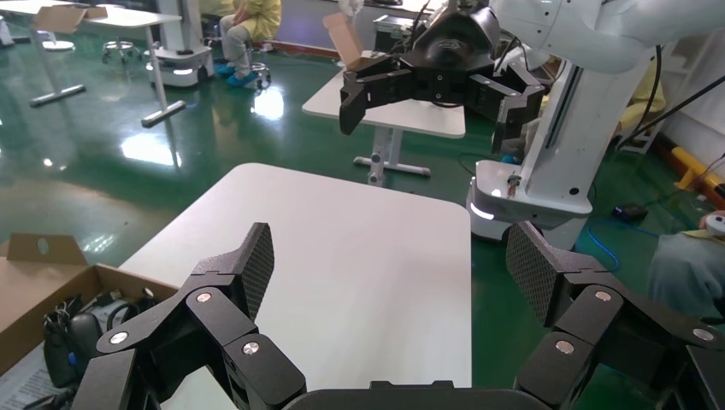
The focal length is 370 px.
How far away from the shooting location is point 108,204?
6.497 feet

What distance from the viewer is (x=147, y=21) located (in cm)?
262.0

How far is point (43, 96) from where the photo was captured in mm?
3055

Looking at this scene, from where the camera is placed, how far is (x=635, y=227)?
2.336 metres

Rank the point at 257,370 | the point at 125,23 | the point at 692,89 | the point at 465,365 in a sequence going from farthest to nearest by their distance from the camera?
1. the point at 692,89
2. the point at 125,23
3. the point at 465,365
4. the point at 257,370

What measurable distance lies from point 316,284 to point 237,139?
237.8cm

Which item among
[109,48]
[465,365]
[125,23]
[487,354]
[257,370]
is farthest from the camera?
[109,48]

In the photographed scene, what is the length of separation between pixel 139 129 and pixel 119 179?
73.4cm

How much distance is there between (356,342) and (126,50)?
15.255ft

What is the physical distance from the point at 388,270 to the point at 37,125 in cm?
323.6

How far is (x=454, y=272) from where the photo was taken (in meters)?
0.695

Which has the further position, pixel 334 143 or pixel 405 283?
pixel 334 143

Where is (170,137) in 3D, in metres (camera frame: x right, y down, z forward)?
(-1.405, -0.529, 2.695)

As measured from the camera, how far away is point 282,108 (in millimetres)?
3368

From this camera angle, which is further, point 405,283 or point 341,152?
point 341,152

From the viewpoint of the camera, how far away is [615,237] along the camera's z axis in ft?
7.294

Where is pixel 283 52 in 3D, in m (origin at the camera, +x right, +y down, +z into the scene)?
(-1.103, -2.167, 5.107)

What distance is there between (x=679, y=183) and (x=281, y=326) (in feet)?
11.452

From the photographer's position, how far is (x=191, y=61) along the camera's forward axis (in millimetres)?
3384

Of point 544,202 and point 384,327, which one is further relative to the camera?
point 544,202

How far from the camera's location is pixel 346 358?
1.717ft

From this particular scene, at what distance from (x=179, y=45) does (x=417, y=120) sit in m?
2.908

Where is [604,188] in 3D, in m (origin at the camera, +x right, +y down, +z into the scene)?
(1.794, -0.159, 2.754)
